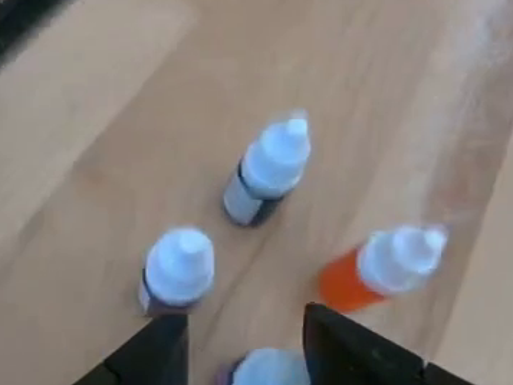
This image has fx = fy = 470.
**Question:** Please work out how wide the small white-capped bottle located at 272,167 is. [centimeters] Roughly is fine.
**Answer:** 2

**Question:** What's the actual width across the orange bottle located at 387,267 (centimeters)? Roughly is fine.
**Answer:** 2

